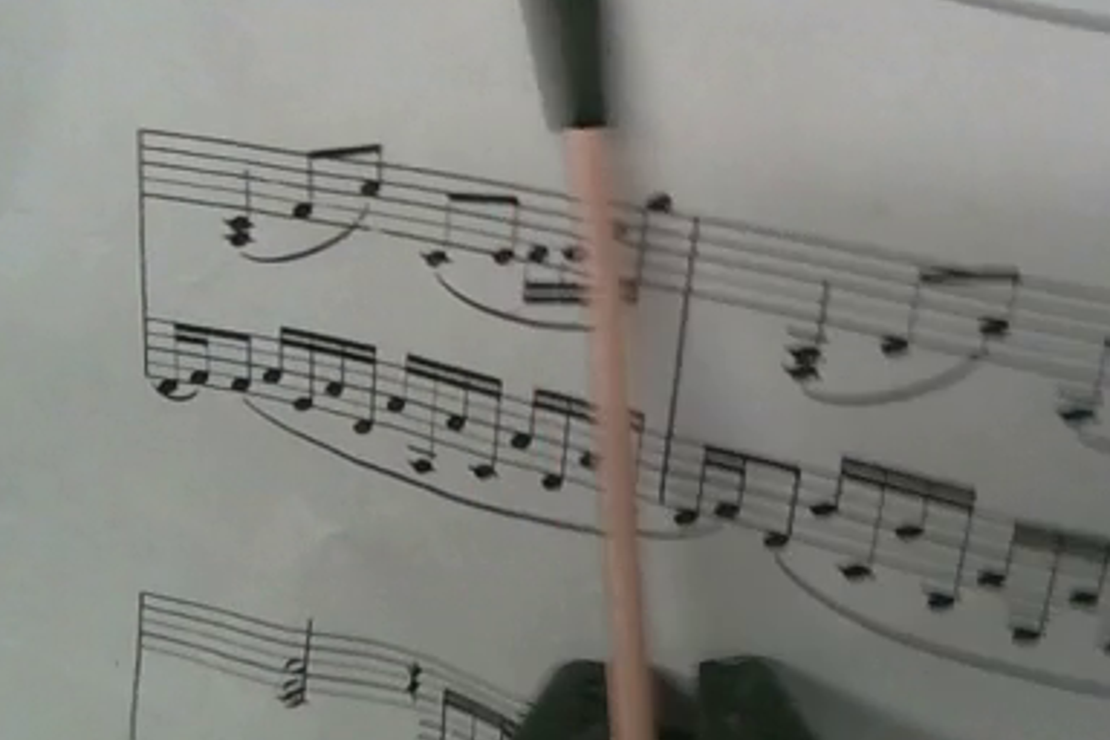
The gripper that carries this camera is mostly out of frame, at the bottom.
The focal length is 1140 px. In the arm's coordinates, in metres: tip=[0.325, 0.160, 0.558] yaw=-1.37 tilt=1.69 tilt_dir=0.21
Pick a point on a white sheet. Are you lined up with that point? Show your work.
White sheet: at (1030, 218)
Going straight down, the gripper lands at: (661, 720)
Error right in the image ≈ 0.018 m
Error up in the image ≈ -0.010 m, after correcting for the viewing angle (in raw pixels, the point is above the landing spot)
Image right, in the arm's axes = (cos(yaw), sin(yaw)) = (cos(-1.37), sin(-1.37)) = (0.199, -0.980)
Image up, in the arm's axes = (-sin(yaw), cos(yaw)) = (0.980, 0.199)
Move = error right * image right + error up * image up = 0.018 * (0.199, -0.980) + (-0.010) * (0.980, 0.199) = (-0.006, -0.020) m
Target = tip + move = (0.325, 0.160) + (-0.006, -0.020) = (0.319, 0.140) m
Length of the move = sqrt((-0.006)^2 + (-0.020)^2) = 0.021 m
Lined up (within 0.02 m)? 0.021 >= 0.02, so no
